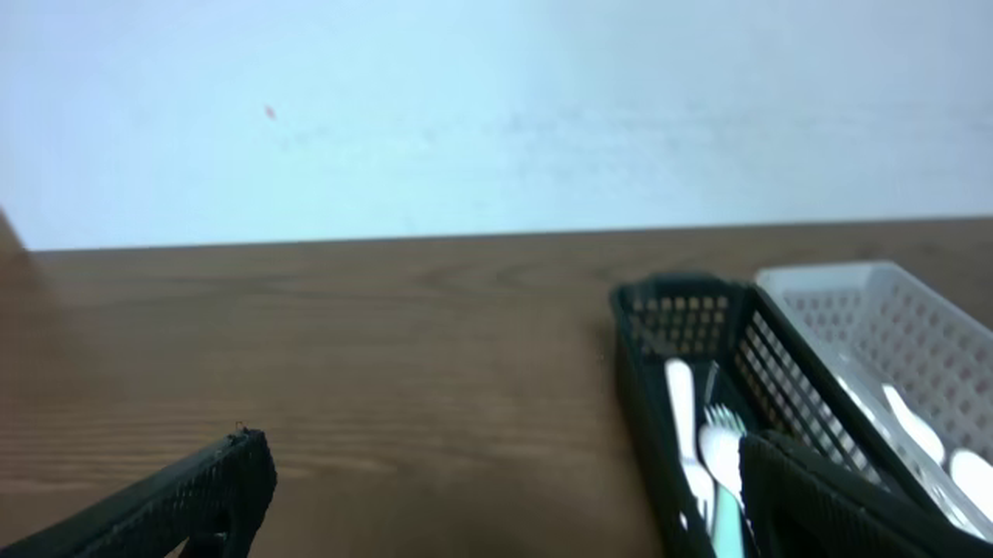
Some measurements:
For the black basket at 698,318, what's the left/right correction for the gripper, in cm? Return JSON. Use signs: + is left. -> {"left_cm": -16.8}
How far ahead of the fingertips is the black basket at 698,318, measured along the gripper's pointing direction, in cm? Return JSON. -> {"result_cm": 30.0}
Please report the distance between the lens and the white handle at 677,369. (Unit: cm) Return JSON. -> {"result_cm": 43.3}
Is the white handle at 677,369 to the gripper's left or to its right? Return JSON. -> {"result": "right"}
